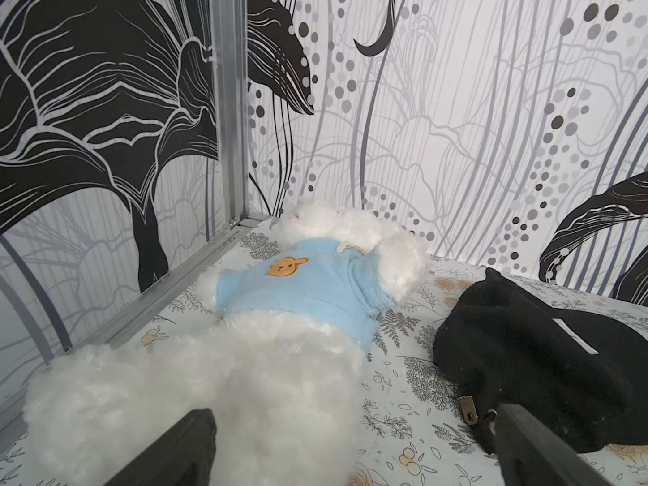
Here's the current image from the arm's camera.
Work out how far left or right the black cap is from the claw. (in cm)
16.4 right

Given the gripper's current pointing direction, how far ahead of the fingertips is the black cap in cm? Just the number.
10.3

